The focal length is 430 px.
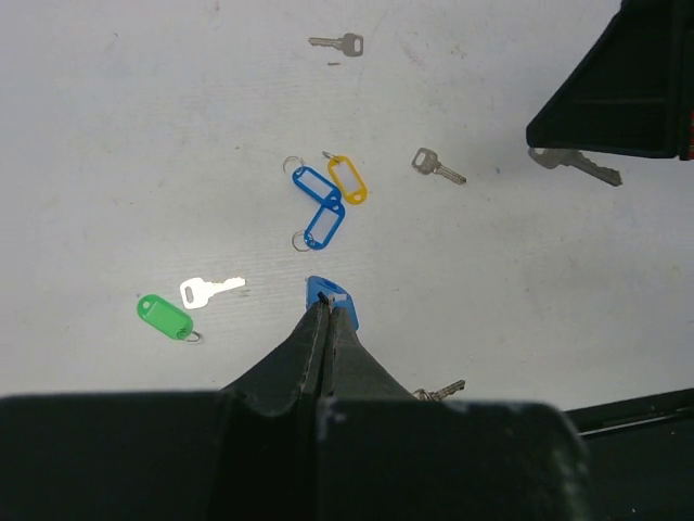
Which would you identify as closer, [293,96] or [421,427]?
[421,427]

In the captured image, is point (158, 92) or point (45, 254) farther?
point (158, 92)

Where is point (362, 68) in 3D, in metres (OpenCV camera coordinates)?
(0.017, -0.187, 0.404)

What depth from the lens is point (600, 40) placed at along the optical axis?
18.5 cm

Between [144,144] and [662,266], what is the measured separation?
48.4cm

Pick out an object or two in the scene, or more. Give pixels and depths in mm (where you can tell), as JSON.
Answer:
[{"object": "bright key", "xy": [211, 289], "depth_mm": 354}, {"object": "green tag", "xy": [165, 316], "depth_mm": 347}, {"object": "bright-blue key tag", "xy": [338, 293]}, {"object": "orange tag", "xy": [348, 179], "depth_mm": 382}, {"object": "small silver key", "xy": [586, 166], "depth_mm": 405}]

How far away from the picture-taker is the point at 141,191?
1.196ft

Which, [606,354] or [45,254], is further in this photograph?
[606,354]

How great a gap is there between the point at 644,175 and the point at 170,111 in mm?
451

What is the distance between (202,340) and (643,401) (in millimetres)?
383

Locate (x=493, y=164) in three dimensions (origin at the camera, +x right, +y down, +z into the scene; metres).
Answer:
(0.139, -0.094, 0.397)

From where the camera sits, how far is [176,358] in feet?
1.12

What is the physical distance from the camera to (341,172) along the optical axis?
382 mm

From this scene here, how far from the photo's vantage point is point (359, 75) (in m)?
0.40

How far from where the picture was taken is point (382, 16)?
41.7 centimetres

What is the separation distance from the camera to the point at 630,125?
0.19 m

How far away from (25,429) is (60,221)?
0.39 m

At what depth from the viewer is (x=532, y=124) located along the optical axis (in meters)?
0.23
